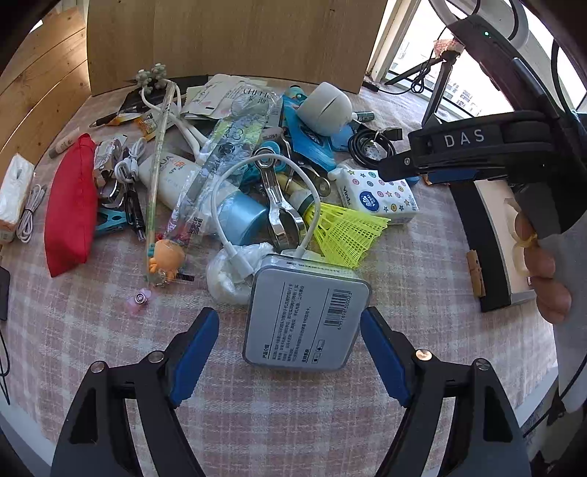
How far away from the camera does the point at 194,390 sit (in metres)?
0.121

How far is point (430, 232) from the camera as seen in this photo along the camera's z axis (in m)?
0.212

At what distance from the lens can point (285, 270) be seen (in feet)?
0.365

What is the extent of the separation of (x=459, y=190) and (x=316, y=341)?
11.12 inches

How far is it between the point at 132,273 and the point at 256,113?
16.9cm

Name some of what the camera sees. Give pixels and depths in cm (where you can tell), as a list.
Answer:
- yellow shuttlecock (344, 228): 16.9 cm
- red pouch (70, 213)
- grey tin (304, 315): 11.6 cm

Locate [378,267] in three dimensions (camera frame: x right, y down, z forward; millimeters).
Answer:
(75, 17, 183)

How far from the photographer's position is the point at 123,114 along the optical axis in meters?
0.189

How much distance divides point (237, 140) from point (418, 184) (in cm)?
21.4

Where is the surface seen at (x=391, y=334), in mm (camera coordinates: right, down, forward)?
(42, 36, 84)

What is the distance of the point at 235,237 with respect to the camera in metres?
0.145

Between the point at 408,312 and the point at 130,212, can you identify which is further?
the point at 408,312

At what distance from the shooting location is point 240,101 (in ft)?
0.581

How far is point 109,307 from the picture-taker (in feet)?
0.421

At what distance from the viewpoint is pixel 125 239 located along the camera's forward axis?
0.497 ft

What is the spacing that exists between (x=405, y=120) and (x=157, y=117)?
1.222ft

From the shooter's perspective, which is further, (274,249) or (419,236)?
(419,236)

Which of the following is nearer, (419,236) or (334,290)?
(334,290)
